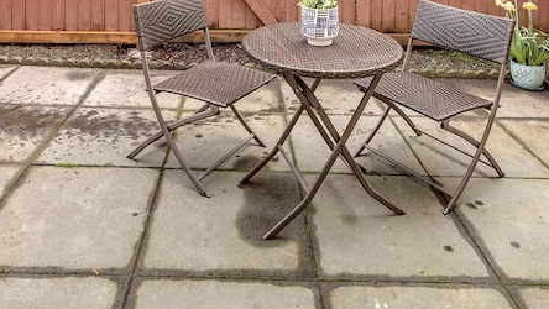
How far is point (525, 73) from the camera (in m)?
4.176
